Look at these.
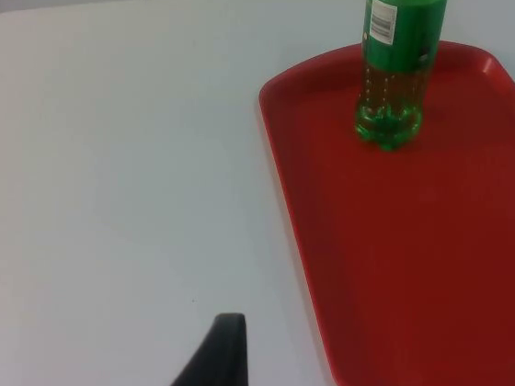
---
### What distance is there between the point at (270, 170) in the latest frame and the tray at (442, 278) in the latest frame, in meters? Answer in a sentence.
A string stretched from the point at (270, 170) in the latest frame to the tray at (442, 278) in the latest frame would measure 0.182 m.

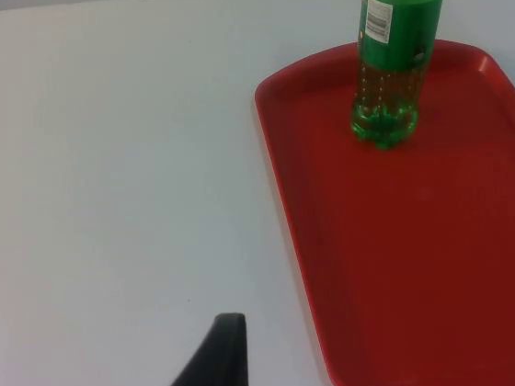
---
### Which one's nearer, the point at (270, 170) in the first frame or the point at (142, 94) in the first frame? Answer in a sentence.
Checking the point at (270, 170) in the first frame against the point at (142, 94) in the first frame, the one with less depth is the point at (270, 170) in the first frame.

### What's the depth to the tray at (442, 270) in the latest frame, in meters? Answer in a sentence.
The tray at (442, 270) in the latest frame has a depth from the camera of 0.449 m.

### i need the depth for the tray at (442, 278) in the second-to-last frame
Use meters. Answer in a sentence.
The camera's distance to the tray at (442, 278) in the second-to-last frame comes out to 0.445 m.

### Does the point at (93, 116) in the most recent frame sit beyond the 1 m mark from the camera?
no

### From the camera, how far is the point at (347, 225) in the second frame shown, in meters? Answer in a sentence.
Looking through the camera, the point at (347, 225) in the second frame shown is about 0.481 m away.

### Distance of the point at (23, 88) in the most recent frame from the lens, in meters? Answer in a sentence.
The depth of the point at (23, 88) in the most recent frame is 0.621 m.

